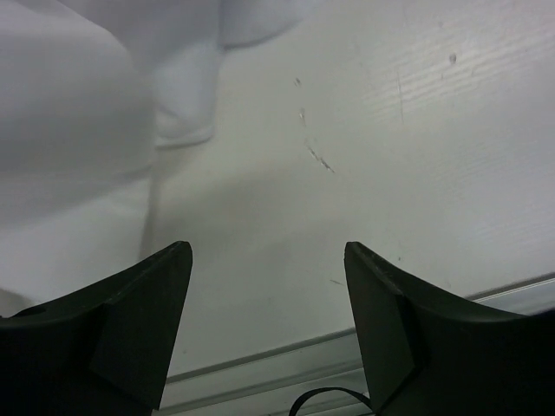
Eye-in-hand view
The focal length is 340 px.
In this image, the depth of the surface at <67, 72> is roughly 9.2 in.
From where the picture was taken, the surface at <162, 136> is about 9.1 in away.
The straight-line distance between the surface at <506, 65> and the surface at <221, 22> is 6.7 in.
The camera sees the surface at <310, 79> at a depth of 8.2 in.
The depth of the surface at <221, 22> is 8.3 in.
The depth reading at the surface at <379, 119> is 8.1 in.
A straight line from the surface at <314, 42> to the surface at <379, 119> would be 2.4 in long.
